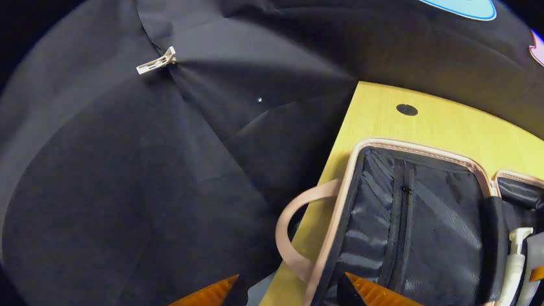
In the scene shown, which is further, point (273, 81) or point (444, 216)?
point (273, 81)

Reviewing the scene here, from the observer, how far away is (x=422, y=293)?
128 millimetres

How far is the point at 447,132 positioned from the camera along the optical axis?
35.5 cm

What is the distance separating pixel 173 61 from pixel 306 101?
401 mm

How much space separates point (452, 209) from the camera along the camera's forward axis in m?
0.188

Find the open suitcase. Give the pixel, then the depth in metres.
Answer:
[355,207], 0.226 metres

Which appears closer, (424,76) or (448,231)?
(448,231)

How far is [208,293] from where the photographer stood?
0.315ft

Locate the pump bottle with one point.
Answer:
(511, 272)

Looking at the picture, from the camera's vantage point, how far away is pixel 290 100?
598 millimetres

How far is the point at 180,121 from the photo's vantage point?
43.9 cm

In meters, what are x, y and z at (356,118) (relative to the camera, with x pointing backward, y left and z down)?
(-0.442, -0.187, -0.095)

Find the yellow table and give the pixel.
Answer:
[446,126]

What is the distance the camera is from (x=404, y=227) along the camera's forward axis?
194mm

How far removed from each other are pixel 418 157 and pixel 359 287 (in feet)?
0.813

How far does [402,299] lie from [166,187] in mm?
490

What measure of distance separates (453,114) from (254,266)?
0.881 metres

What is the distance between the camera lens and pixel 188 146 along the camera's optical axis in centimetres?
46.8

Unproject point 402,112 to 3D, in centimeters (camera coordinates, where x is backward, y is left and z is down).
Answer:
(-43.2, -30.8, -12.7)

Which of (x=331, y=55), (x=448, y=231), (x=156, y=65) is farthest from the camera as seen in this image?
(x=331, y=55)
